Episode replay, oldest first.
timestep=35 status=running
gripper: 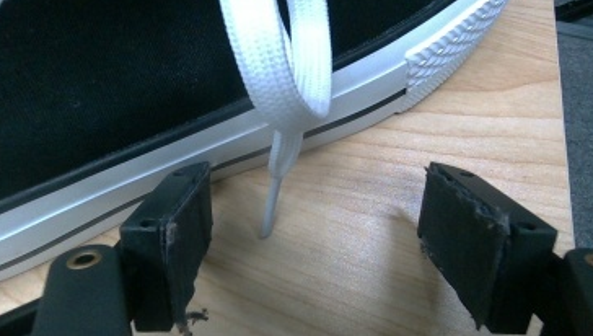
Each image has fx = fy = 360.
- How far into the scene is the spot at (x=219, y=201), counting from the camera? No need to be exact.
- 11 centimeters or so.
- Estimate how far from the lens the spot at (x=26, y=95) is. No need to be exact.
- I'd say 8 centimeters.
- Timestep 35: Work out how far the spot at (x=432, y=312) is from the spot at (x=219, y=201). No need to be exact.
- That's roughly 7 centimeters.
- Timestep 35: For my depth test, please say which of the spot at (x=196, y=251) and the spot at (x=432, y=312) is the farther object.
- The spot at (x=432, y=312) is more distant.
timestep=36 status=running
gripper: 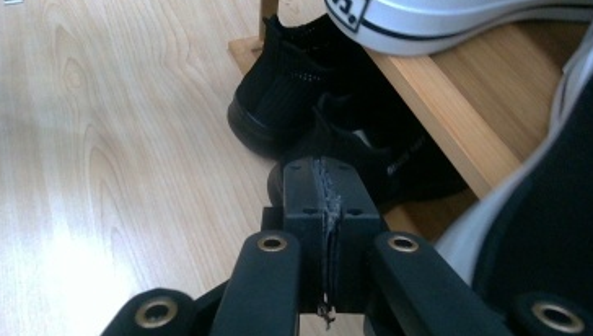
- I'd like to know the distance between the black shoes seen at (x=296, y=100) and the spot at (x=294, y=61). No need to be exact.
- Best guess: 3 centimeters.
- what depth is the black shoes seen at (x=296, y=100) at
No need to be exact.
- Maybe 29 centimeters.
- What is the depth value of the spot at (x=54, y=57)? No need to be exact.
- 38 centimeters or so.
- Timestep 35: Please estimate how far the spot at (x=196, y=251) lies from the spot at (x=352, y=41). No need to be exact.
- My estimate is 7 centimeters.
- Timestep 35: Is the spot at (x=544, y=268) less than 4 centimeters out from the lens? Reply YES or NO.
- NO
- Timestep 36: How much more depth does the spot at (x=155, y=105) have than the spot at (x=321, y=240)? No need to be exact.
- Around 28 centimeters deeper.
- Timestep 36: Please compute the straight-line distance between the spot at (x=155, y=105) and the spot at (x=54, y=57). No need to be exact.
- 13 centimeters or so.
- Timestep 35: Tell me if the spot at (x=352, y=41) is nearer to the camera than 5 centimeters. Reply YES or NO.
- NO
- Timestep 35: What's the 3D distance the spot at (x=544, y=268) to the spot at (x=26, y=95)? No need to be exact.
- Best guess: 11 centimeters.
